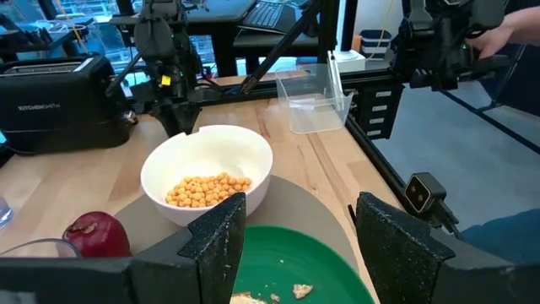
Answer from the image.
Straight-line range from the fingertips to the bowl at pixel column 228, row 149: 36.3 cm.
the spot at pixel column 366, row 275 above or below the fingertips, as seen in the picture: Below.
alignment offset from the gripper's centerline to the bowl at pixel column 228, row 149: Left: 8.6 cm and down: 9.3 cm.
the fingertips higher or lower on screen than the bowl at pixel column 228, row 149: Lower.
